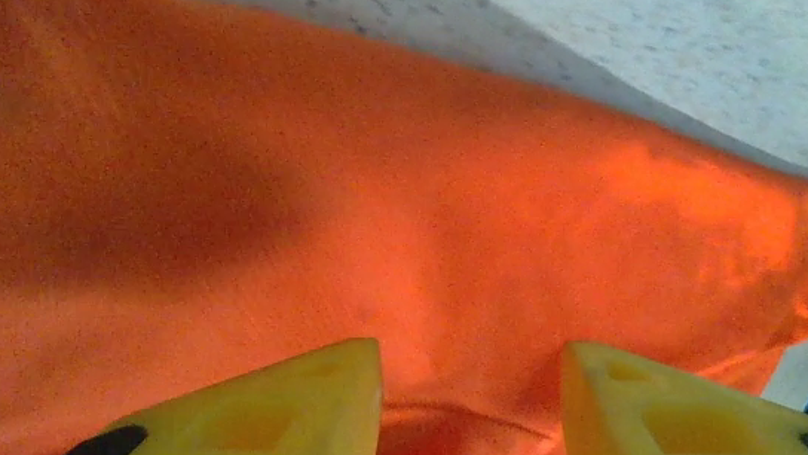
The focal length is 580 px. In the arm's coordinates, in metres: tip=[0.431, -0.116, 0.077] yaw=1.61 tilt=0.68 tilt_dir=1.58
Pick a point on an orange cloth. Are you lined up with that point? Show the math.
Orange cloth: at (232, 189)
Going straight down, the gripper lands at: (315, 216)
Error right in the image ~ -0.017 m
Error up in the image ~ 0.013 m
Image right, in the arm's axes = (cos(yaw), sin(yaw)) = (cos(1.61), sin(1.61)) = (-0.039, 0.999)
Image up, in the arm's axes = (-sin(yaw), cos(yaw)) = (-0.999, -0.039)
Move = error right * image right + error up * image up = -0.017 * (-0.039, 0.999) + 0.013 * (-0.999, -0.039) = (-0.012, -0.017) m
Goal = tip + move = (0.431, -0.116) + (-0.012, -0.017) = (0.419, -0.133) m
Length of the move = sqrt((-0.012)**2 + (-0.017)**2) = 0.021 m
Lined up (within 0.02 m)? 0.021 >= 0.02, so no
